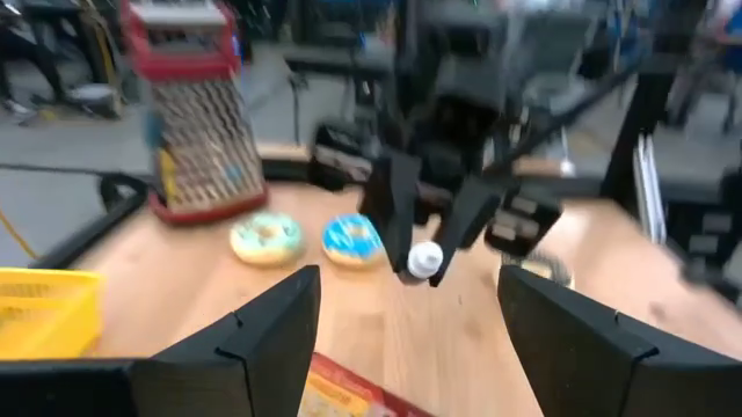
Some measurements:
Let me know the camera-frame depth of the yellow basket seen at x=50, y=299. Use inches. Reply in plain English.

Somewhere near 12.7 inches.

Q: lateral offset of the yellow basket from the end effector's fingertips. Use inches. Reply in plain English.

Probably 11.5 inches left.

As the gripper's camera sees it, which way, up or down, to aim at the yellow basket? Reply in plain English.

Move the hand down.

